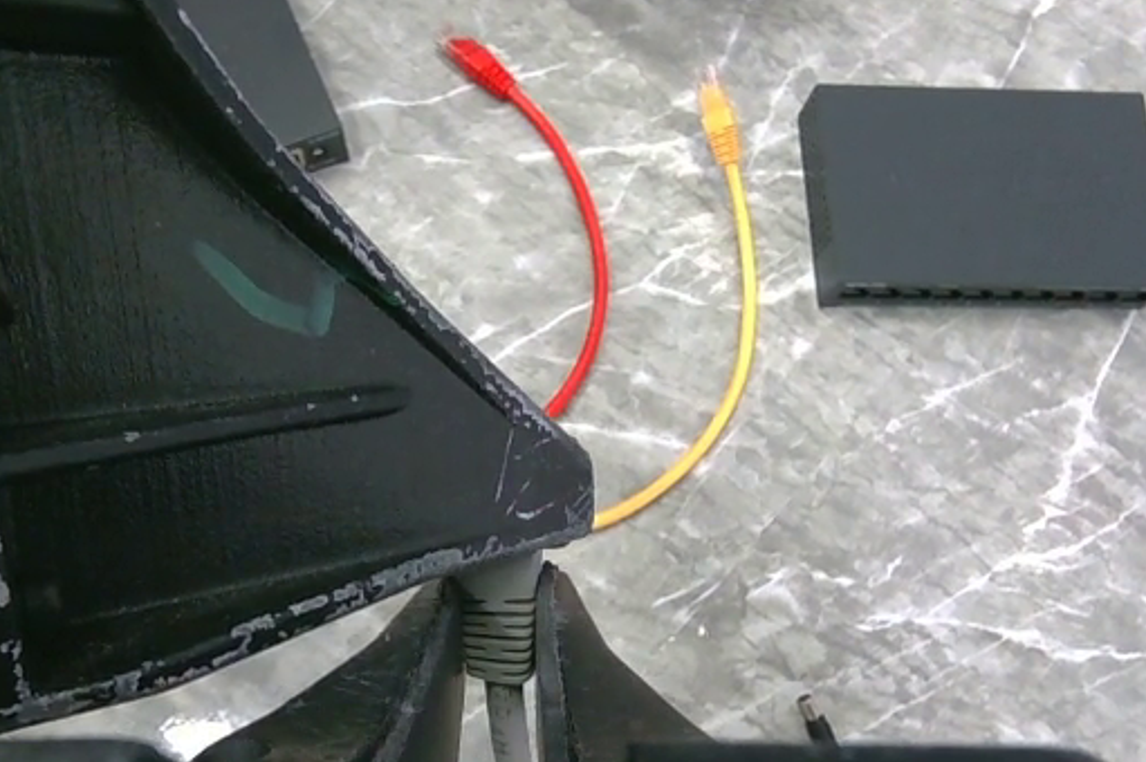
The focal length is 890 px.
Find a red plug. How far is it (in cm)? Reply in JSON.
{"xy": [465, 52], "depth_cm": 41.0}
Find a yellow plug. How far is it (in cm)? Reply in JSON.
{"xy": [721, 119], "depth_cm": 39.1}
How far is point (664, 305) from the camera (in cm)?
39.7
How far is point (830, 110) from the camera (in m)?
0.40
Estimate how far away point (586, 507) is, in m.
0.13
